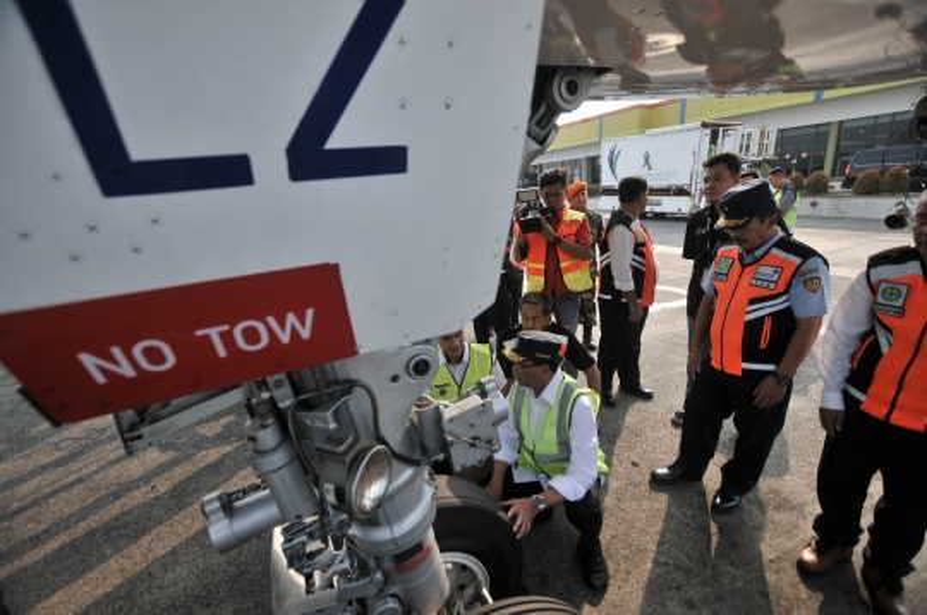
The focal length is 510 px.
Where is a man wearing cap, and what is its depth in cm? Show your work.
Location: (747, 342)
Opposite edges: (716, 511), (768, 188)
Size in pixels = sqrt((768 - 716)^2 + (511 - 188)^2) = 327 px
True size: about 155.9 cm
Distance = focal length * true size / size in pixels = 510 * 155.9 / 327 = 243.1 cm
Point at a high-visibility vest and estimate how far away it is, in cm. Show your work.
Location: (756, 306)
Opposite edges: (732, 373), (783, 236)
Size in pixels = sqrt((783 - 732)^2 + (373 - 236)^2) = 146 px
True size: about 69.4 cm
Distance = focal length * true size / size in pixels = 510 * 69.4 / 146 = 242.4 cm
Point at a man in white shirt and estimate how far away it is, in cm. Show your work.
Location: (551, 449)
Opposite edges: (527, 332), (593, 586)
Size in pixels = sqrt((593 - 527)^2 + (586 - 332)^2) = 262 px
True size: about 121.1 cm
Distance = focal length * true size / size in pixels = 510 * 121.1 / 262 = 235.7 cm
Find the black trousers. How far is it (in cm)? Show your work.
Location: (745, 421)
Opposite edges: (721, 371), (735, 492)
Size in pixels = sqrt((735 - 721)^2 + (492 - 371)^2) = 122 px
True size: about 63.0 cm
Distance = focal length * true size / size in pixels = 510 * 63.0 / 122 = 263.4 cm
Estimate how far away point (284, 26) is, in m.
1.003
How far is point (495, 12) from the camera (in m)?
1.116
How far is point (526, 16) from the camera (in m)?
1.140
